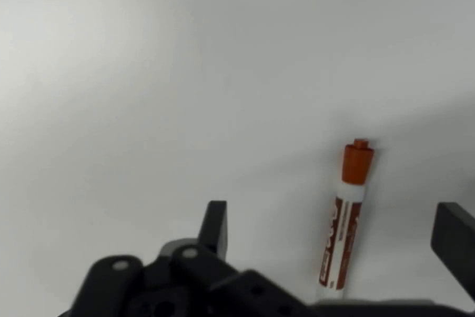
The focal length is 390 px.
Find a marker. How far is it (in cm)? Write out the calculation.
Pixel: (359, 154)
Opposite edges: (331, 217), (357, 222)
Apparent size = √((357 − 331)² + (222 − 217)²) = 26 px
Physical size ≈ 1.8 cm
Depth = focal length × physical size / apparent size = 390 × 1.8 / 26 = 27.0 cm
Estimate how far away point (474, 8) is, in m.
0.232
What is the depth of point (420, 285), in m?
0.283
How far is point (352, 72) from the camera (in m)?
0.244
